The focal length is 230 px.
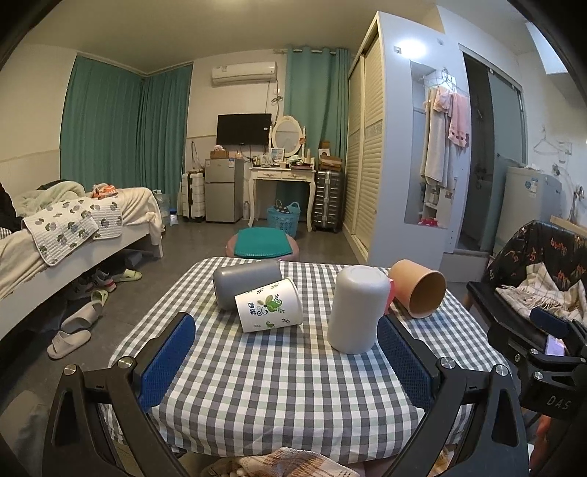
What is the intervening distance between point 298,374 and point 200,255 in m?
1.730

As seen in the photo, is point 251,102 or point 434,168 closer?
point 434,168

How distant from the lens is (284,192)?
2714 mm

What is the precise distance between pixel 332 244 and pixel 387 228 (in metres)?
0.865

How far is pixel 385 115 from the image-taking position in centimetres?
111.1

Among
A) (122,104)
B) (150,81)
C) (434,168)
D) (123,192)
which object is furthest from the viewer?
(150,81)

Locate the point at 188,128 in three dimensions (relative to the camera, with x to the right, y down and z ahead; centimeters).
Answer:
(-141.0, -177.9, 270.6)

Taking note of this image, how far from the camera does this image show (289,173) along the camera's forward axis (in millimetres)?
2404

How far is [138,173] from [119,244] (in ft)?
8.350

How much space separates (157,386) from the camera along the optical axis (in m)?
0.064

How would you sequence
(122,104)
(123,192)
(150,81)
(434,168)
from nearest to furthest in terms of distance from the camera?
(434,168) < (123,192) < (122,104) < (150,81)

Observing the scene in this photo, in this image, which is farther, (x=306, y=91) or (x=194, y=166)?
(x=194, y=166)

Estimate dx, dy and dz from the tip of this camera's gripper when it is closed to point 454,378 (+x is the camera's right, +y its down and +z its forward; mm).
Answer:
(58, 9, -79)

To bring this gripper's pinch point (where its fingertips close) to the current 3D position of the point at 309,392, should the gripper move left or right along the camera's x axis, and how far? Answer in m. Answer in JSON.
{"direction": "right", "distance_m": 0.026}

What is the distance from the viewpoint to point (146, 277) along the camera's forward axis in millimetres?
1364

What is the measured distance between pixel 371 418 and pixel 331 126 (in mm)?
2936

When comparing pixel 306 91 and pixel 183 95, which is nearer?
pixel 306 91

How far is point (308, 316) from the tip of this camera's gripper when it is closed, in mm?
221

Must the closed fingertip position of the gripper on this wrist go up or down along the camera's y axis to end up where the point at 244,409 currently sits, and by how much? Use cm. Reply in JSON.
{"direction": "down", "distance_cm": 12.0}

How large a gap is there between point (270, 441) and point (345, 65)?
333.1cm

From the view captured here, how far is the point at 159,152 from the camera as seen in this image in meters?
2.875

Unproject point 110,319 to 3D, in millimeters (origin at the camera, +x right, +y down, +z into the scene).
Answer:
(-940, 368, 909)

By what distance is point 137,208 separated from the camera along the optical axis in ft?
4.274

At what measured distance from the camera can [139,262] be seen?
1579 millimetres

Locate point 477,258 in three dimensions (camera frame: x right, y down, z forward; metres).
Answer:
(1.614, 0.056, 1.387)

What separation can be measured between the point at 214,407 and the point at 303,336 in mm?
156

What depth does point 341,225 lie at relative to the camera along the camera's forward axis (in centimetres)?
265.4
